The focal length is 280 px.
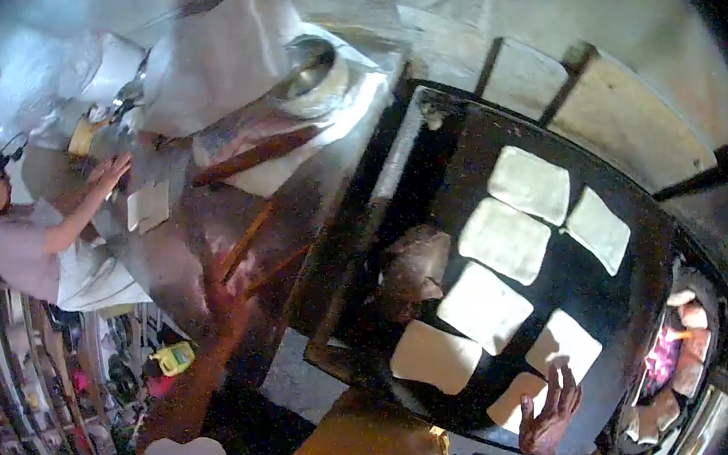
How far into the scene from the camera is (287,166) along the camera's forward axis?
493 mm

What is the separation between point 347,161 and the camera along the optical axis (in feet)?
1.612

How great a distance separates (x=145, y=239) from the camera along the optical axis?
618mm

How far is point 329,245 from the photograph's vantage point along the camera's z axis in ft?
1.630

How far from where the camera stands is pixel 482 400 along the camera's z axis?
397mm

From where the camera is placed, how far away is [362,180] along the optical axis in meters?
0.517

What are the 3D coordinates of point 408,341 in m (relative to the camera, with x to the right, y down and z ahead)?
(0.081, 0.201, 0.459)

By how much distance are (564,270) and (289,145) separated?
0.558 metres

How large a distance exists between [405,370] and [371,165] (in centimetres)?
38.7

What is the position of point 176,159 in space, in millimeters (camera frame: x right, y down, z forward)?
(-473, -185, 579)

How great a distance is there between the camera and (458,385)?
0.414m

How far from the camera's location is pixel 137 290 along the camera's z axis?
2.310ft

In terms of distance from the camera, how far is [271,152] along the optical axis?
499 millimetres

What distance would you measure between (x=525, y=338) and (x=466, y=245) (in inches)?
7.97

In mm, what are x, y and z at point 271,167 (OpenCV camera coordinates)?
(-174, -117, 501)
